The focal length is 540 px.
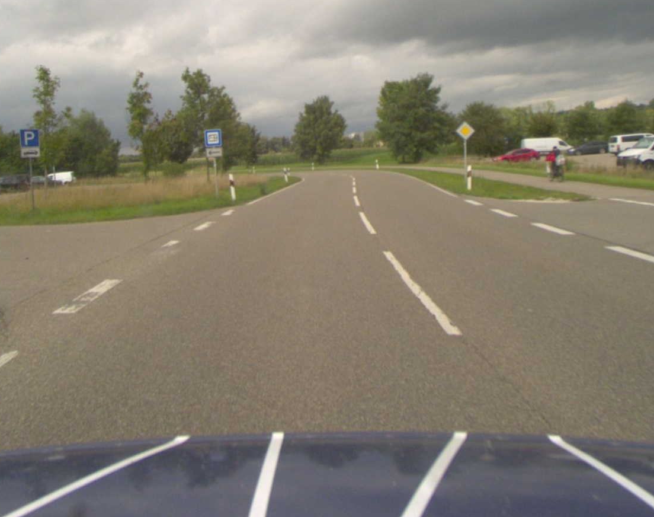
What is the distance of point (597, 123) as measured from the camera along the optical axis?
210 feet

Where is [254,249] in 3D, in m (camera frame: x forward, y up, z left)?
(9.66, 0.18, 1.33)

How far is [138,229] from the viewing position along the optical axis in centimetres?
1319

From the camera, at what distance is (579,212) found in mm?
14929

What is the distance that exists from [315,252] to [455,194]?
42.7 ft

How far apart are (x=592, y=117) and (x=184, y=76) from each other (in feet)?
171

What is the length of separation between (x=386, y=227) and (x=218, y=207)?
7.25 m

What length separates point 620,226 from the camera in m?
12.3

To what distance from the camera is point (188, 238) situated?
36.6 feet

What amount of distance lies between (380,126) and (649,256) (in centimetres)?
6048

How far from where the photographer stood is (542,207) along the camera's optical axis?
55.1 ft

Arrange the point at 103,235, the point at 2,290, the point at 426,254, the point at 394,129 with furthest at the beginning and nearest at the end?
the point at 394,129, the point at 103,235, the point at 426,254, the point at 2,290

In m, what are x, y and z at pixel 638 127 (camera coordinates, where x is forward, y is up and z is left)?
(63.50, 15.30, -35.28)

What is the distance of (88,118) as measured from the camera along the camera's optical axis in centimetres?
7360

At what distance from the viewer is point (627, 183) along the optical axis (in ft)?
77.1

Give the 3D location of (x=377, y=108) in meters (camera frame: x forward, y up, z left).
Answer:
(69.79, 19.82, -6.40)

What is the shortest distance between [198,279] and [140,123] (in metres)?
20.1

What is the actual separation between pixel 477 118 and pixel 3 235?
233ft

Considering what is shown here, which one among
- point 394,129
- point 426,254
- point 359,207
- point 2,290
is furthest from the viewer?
point 394,129

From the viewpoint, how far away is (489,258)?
29.1ft

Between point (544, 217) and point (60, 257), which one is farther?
point (544, 217)

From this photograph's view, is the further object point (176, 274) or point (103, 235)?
point (103, 235)

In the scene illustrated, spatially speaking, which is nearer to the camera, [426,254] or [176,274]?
[176,274]
